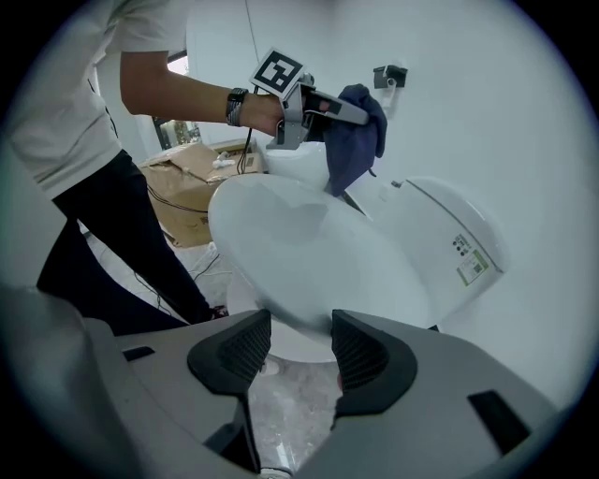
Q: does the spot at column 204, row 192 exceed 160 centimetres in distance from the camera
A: no
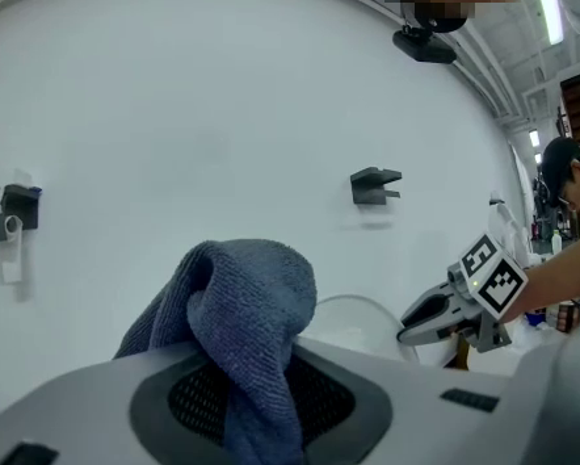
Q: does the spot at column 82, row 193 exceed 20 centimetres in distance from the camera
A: yes
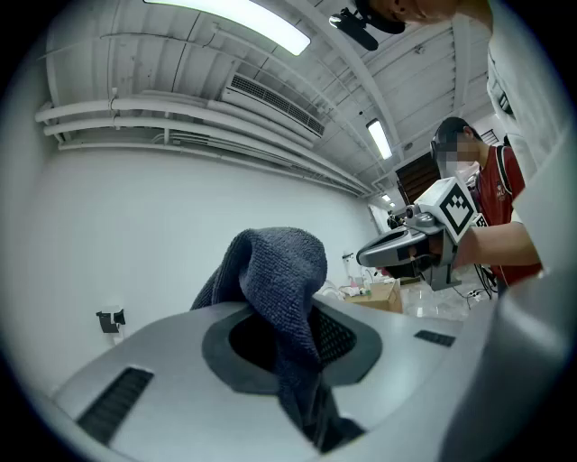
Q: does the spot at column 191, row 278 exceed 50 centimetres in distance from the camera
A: yes
